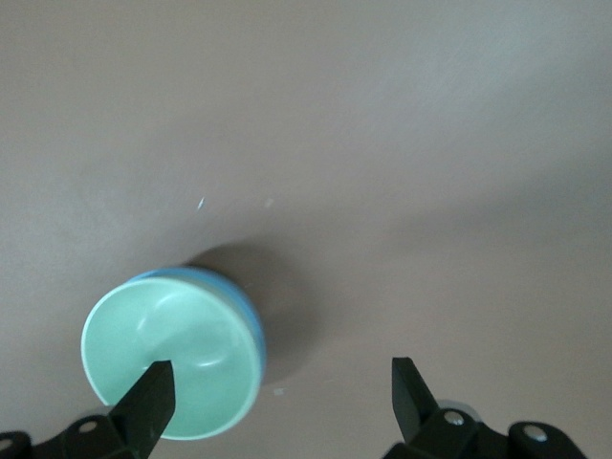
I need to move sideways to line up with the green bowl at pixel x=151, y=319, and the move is 12cm left.
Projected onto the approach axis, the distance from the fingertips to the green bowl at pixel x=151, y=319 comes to 14cm.
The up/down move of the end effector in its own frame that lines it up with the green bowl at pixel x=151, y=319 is 3cm down.
